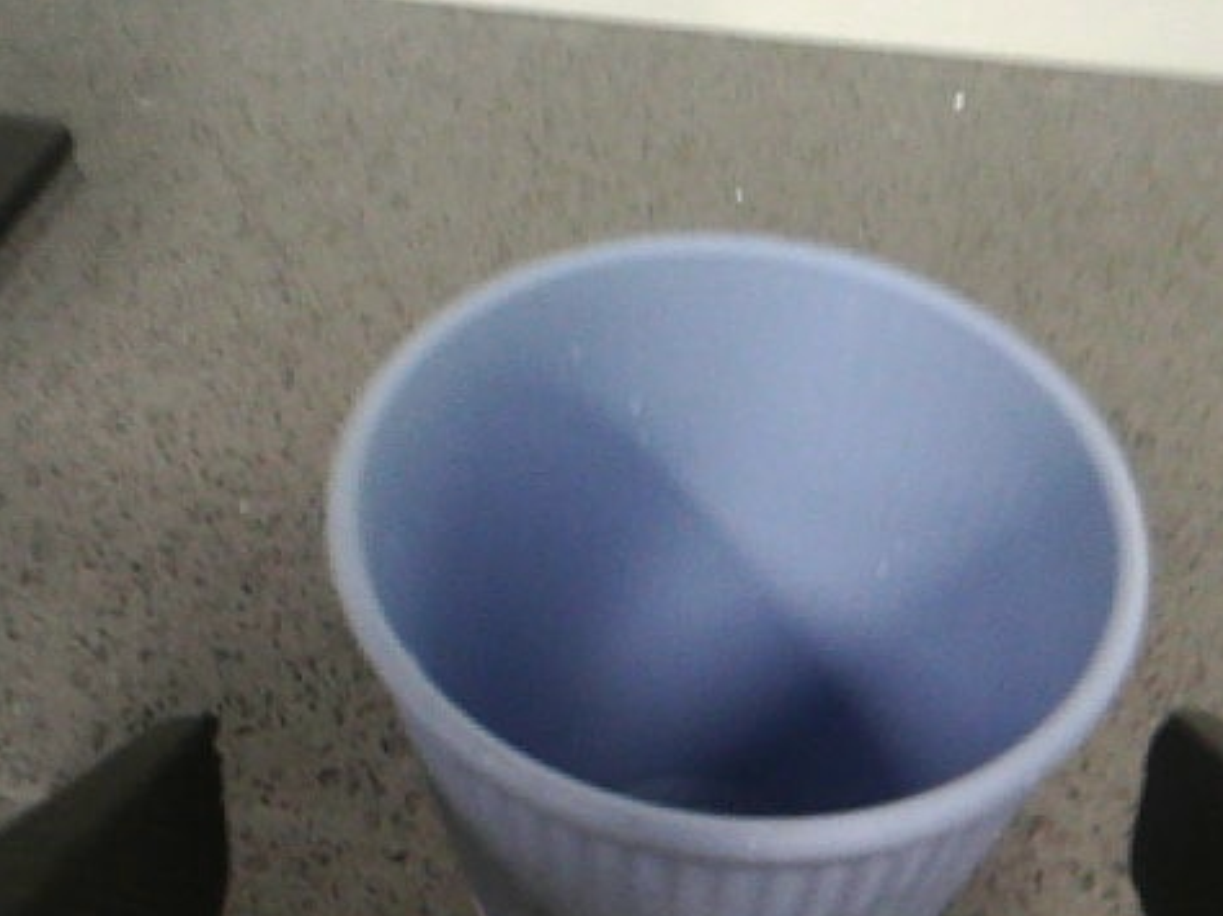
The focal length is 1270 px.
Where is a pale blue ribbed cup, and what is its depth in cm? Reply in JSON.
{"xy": [736, 548], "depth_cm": 18.3}
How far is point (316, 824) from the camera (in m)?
0.218
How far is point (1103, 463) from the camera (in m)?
0.135
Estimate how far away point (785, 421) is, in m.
0.168
